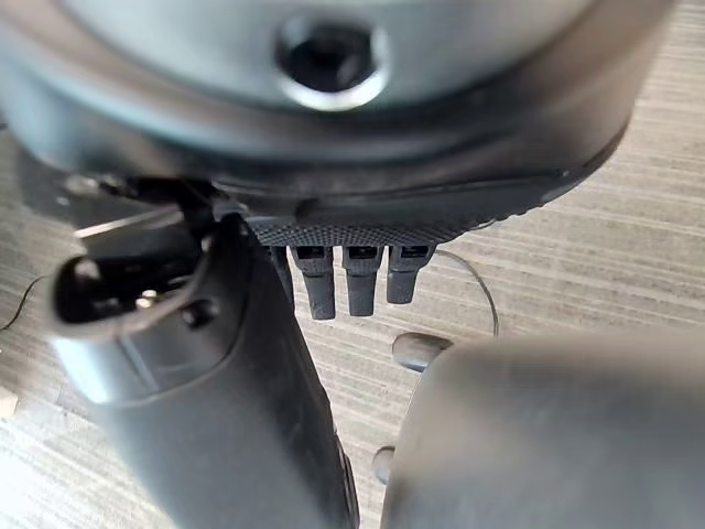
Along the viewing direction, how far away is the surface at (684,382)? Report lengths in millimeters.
92 mm.
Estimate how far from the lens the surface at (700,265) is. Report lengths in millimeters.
511 mm.
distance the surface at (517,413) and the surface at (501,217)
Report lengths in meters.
0.054 m.
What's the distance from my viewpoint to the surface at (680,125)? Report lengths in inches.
20.9 in.
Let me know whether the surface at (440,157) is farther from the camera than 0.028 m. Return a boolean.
True
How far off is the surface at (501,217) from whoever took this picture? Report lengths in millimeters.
75 mm.
